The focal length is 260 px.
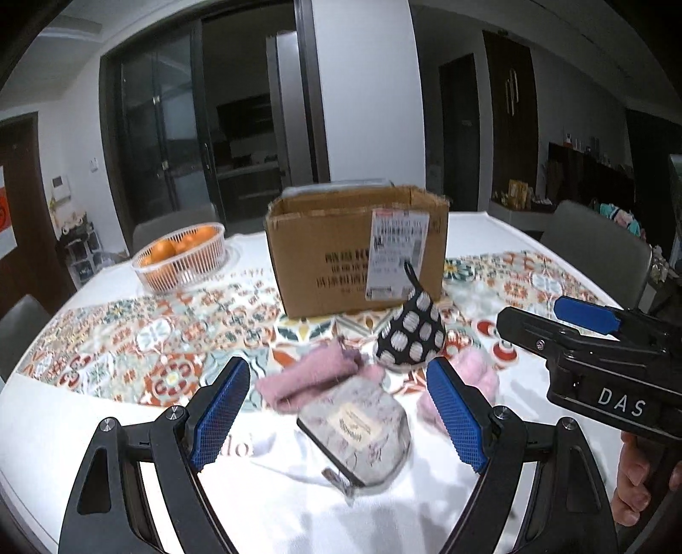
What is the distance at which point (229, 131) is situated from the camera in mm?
2856

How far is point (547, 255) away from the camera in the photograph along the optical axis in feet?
1.556

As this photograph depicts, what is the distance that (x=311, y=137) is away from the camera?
4.338 feet

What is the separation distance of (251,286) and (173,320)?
0.532 feet

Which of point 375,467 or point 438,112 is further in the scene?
point 438,112

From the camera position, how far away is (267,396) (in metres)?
0.244

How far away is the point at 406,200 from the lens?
0.427 m

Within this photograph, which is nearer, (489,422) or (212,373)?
(489,422)

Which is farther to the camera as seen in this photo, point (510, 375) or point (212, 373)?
point (212, 373)

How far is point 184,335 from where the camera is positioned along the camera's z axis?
36.1cm

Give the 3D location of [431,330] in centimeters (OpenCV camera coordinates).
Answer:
(10.3, 4.4, 27.5)

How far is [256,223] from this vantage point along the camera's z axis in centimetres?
321.6

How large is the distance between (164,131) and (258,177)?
191.3 centimetres

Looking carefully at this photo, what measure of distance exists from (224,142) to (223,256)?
3307 millimetres

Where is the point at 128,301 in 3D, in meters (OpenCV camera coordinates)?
(-0.493, 0.029, 0.473)

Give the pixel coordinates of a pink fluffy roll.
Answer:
[473, 379]

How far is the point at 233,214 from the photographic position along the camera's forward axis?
3270 millimetres

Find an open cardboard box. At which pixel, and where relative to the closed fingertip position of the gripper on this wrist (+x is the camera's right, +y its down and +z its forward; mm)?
[358, 252], offset (26, -81, 191)

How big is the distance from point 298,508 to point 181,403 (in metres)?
0.186
